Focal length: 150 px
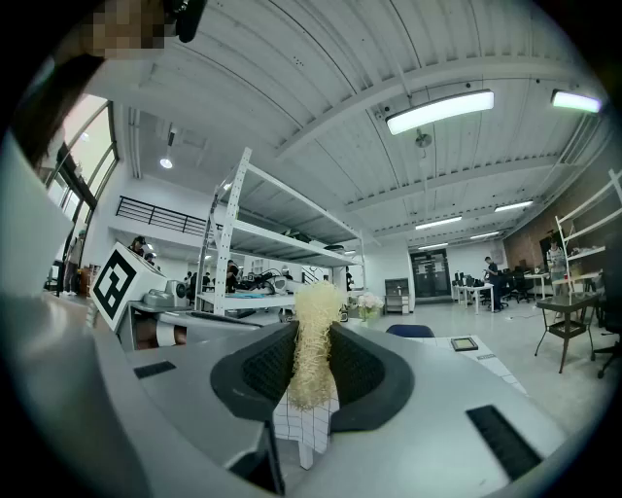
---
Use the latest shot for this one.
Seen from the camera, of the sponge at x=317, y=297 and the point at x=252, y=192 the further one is the point at x=252, y=192.
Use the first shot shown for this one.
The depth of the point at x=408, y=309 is 4.255 meters.
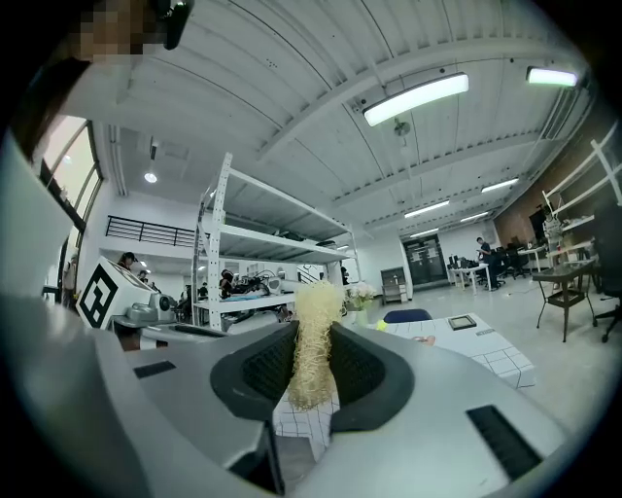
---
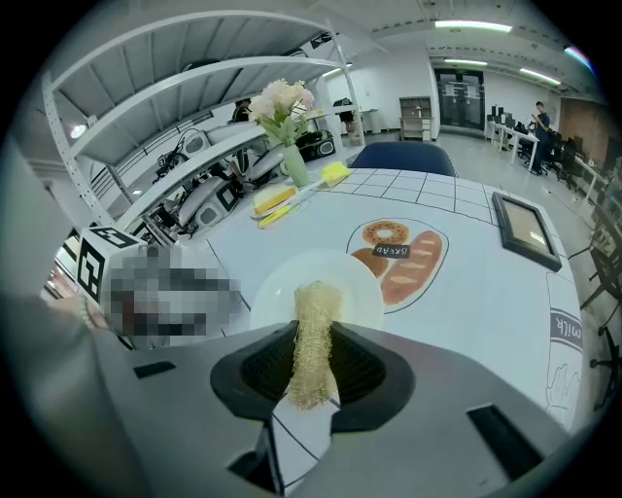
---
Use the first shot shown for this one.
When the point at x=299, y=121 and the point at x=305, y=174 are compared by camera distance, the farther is the point at x=305, y=174.
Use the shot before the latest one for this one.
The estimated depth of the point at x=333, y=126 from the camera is 1.564 meters.
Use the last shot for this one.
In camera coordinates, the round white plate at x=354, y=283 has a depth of 0.160 meters.
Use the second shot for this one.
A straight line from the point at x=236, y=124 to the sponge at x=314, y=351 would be 2.203 meters long.
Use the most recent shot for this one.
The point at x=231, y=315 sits 0.187 meters from the camera.
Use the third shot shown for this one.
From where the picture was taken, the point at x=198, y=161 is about 0.506 meters away.
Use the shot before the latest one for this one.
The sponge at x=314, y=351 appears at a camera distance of 0.096 meters.
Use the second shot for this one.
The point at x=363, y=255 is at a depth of 5.416 meters.
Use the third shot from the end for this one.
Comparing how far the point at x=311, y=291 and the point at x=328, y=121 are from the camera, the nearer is the point at x=311, y=291.
